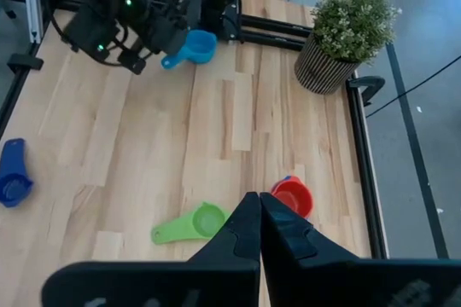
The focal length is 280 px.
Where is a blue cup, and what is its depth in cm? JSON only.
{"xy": [197, 51], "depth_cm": 63.1}
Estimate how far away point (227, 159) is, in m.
0.573
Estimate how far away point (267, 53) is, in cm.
71.4
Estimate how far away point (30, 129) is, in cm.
51.6
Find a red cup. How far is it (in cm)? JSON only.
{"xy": [290, 191], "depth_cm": 52.2}
